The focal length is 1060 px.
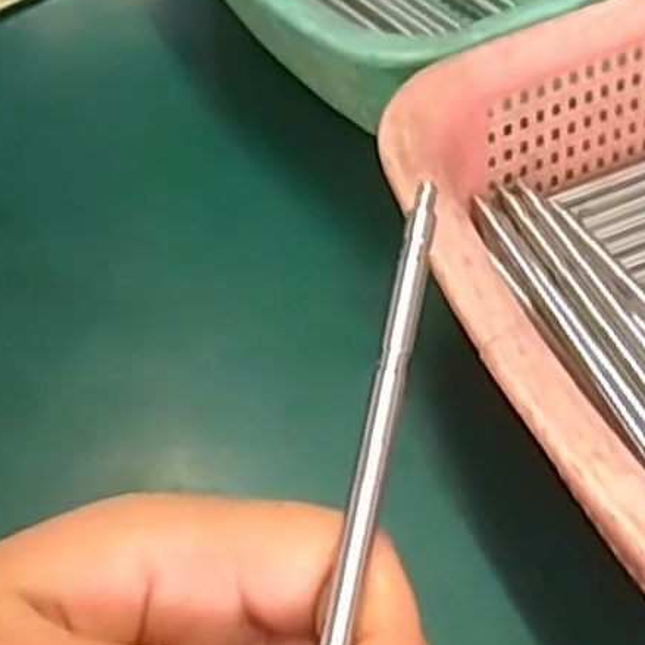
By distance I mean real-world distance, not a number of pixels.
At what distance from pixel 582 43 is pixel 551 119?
0.03 metres

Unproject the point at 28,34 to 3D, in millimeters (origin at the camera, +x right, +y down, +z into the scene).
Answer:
(-124, -122, 444)

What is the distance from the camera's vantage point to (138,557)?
0.617ft

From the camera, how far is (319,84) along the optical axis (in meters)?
0.38

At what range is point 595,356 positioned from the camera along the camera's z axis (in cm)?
29.1

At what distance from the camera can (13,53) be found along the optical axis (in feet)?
1.43

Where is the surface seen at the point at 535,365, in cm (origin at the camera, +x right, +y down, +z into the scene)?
(4.8, 0.9, 24.1)

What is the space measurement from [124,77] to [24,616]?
0.28m

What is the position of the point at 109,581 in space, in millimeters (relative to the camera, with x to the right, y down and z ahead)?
(-36, 44, 187)

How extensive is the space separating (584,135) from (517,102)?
3.4cm

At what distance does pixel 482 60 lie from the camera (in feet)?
1.02

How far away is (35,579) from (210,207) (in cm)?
21.6

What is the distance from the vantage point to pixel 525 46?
31.4cm

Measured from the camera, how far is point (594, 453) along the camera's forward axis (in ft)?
0.73

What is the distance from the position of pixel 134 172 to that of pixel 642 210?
182 mm

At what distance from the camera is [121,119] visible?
40.6cm

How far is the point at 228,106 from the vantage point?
41.2 centimetres
